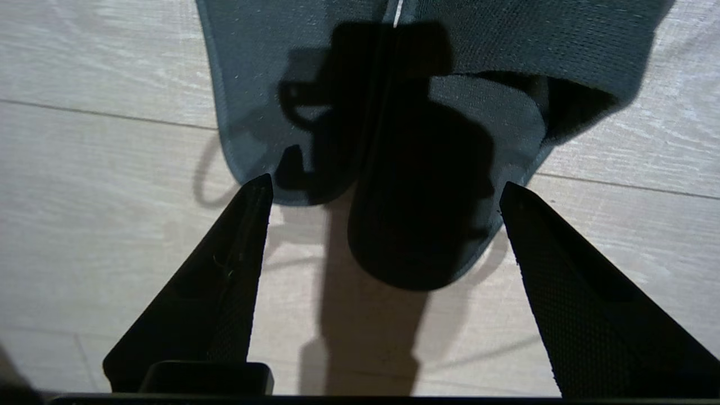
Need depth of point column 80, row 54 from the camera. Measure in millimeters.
168 millimeters
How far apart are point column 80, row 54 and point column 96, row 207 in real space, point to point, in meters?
0.091 meters
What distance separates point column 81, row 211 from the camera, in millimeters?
217 millimeters
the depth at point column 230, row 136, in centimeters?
17.8 centimeters
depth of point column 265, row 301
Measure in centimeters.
25.0 centimeters
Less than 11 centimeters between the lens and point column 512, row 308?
Nope
